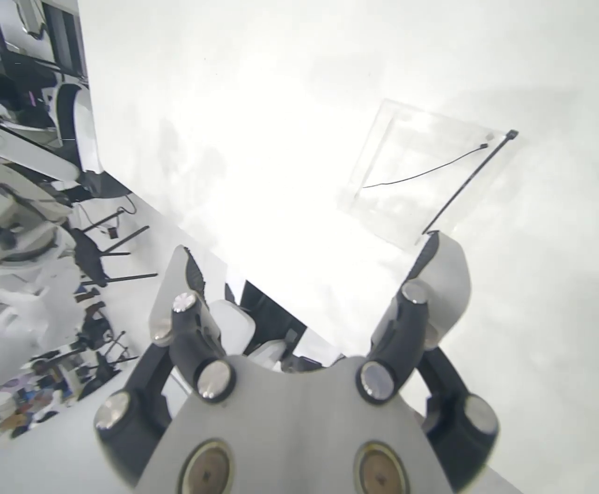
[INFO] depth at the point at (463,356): 0.22 m
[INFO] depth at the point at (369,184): 0.22 m
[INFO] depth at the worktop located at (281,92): 0.23 m
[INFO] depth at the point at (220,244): 0.36 m
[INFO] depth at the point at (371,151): 0.21 m
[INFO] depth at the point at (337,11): 0.19 m
